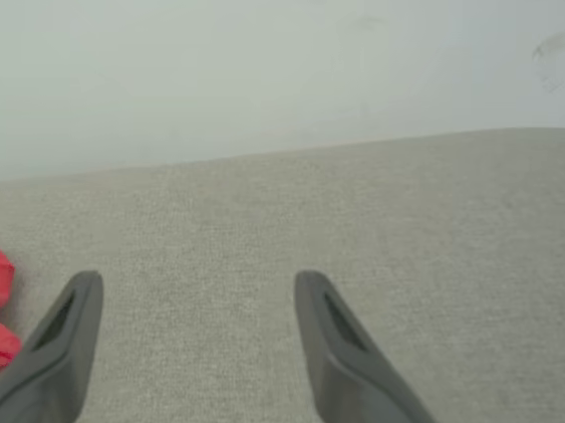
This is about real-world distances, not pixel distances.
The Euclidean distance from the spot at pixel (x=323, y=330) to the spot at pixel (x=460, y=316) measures 21 centimeters.
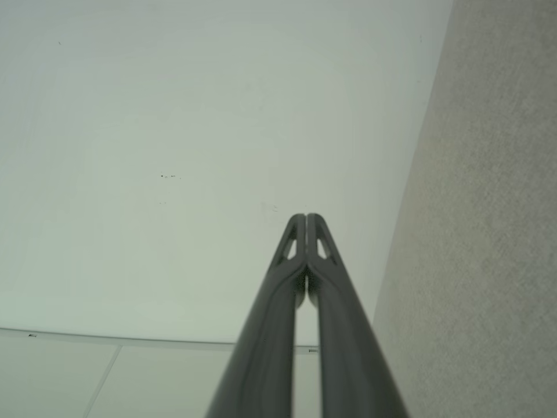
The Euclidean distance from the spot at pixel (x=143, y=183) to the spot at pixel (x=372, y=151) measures 55 centimeters.
